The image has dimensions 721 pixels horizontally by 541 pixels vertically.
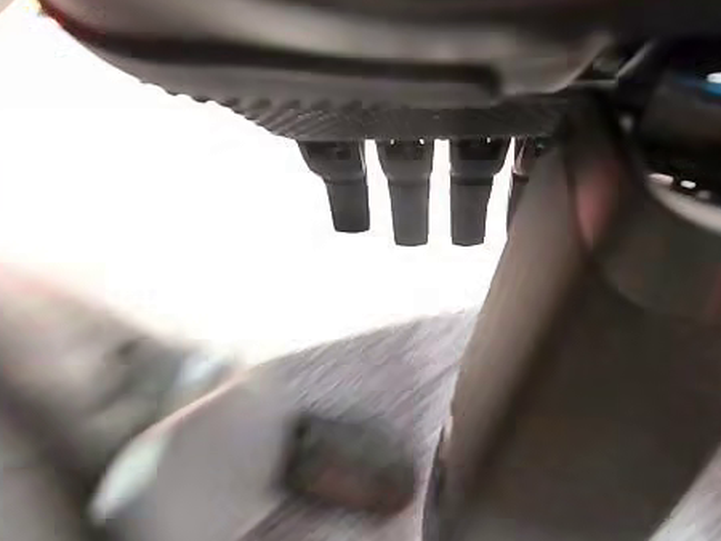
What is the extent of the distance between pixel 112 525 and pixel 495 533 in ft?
0.344

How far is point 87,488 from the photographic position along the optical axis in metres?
0.138

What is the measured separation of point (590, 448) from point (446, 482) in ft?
0.093

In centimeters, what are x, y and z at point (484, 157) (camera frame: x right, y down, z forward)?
(3.5, -3.1, 13.0)

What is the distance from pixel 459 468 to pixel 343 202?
104 mm

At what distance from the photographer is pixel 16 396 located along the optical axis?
0.140 meters

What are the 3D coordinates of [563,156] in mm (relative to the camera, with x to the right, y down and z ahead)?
(26, -15, 58)

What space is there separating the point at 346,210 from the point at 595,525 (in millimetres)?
122

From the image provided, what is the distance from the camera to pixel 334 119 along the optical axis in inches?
3.10

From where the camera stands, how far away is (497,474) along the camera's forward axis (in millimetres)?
70

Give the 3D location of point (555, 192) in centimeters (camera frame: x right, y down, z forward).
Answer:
(2.5, -1.0, 5.8)

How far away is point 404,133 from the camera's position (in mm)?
85

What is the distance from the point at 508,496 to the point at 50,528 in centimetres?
12.0

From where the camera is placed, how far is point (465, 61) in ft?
0.176

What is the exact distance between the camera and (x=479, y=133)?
0.286 ft

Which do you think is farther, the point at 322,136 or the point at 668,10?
the point at 322,136

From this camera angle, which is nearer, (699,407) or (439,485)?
(699,407)

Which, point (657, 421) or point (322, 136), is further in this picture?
point (322, 136)

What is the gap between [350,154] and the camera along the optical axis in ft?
0.425

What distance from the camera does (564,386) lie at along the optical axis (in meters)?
0.058
